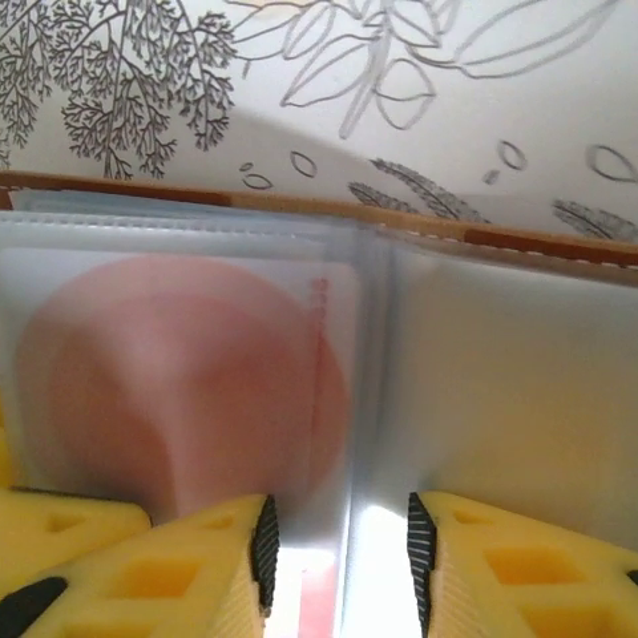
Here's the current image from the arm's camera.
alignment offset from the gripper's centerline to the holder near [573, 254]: Right: 3.3 centimeters and up: 4.9 centimeters
